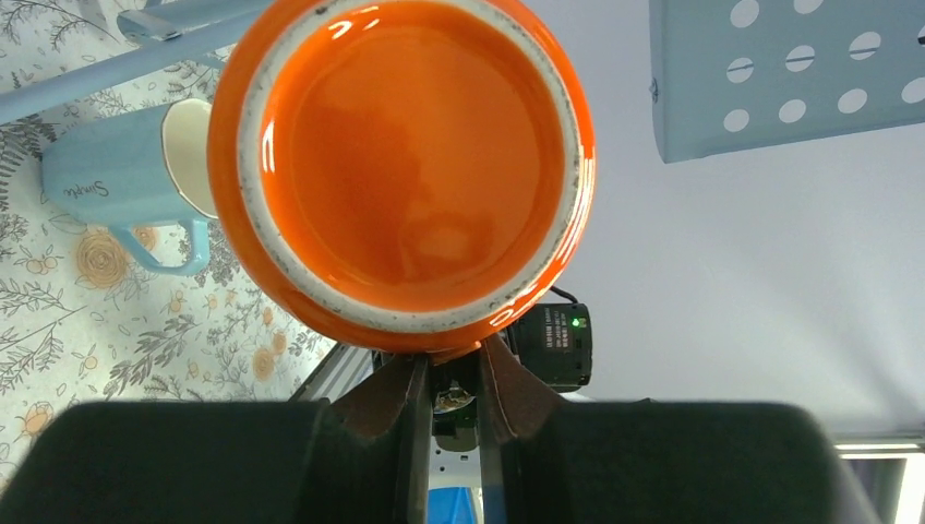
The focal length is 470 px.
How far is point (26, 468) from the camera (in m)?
0.031
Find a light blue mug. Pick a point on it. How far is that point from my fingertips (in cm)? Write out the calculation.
Where the fingertips would meet: at (457, 326), depth: about 14.9 cm
Light blue mug: at (123, 166), depth: about 29.1 cm
Ahead = object depth - fingertip depth = 29.1 - 14.9 = 14.2 cm
Right of the fingertips: about -21.1 cm
Down from the fingertips: about -8.2 cm
Straight-line distance = sqrt(ahead^2 + right^2 + down^2) = sqrt(14.2^2 + (-21.1)^2 + (-8.2)^2) = 26.7 cm
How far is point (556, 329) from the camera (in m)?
0.302
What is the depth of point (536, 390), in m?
0.089
